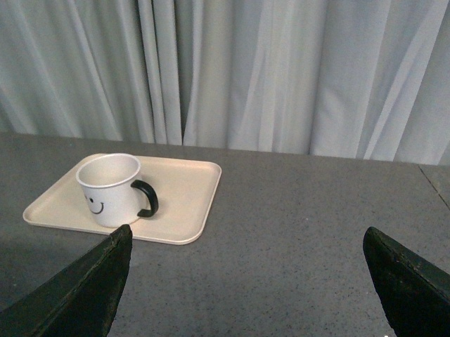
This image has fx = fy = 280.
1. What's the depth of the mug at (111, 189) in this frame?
It's about 39.7 centimeters away.
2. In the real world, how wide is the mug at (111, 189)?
8.9 centimeters wide.
